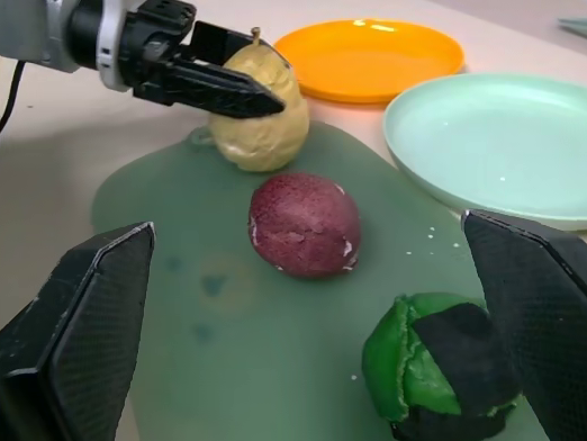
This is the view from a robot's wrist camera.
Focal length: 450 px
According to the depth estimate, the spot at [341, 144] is 35 cm from the camera.
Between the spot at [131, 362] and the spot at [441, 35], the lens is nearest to the spot at [131, 362].
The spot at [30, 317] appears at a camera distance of 6 cm.
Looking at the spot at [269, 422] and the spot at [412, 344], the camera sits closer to the spot at [412, 344].
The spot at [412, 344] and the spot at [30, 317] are 14 cm apart.
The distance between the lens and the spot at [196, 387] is 20 cm.
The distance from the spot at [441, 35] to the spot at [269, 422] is 44 cm.
